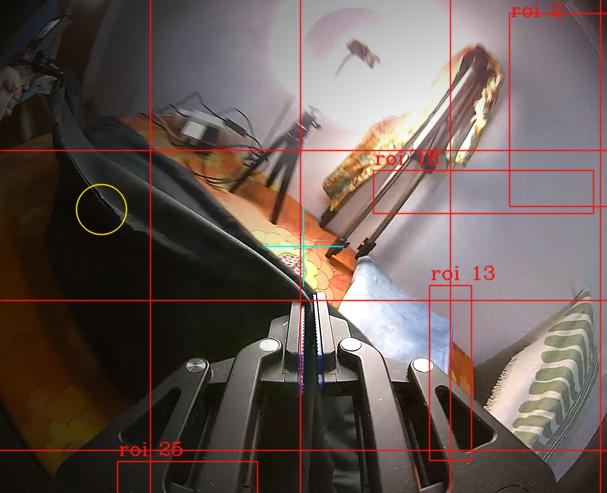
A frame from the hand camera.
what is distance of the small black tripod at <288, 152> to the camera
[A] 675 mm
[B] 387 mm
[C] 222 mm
[B]
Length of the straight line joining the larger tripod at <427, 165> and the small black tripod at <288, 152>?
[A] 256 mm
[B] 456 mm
[A]
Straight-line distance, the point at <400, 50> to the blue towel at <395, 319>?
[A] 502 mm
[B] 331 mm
[A]
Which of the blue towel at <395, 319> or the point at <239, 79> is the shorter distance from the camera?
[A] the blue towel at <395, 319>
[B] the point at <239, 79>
[A]
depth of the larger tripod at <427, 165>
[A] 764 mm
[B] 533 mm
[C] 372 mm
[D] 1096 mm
[C]
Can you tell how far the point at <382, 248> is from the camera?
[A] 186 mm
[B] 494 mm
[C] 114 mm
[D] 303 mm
[B]
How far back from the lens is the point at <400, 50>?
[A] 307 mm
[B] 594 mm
[A]
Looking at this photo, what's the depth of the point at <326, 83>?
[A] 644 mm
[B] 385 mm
[B]
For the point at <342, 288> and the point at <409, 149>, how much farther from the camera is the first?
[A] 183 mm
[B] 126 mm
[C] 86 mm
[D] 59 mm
[D]
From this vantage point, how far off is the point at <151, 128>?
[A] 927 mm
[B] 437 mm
[B]
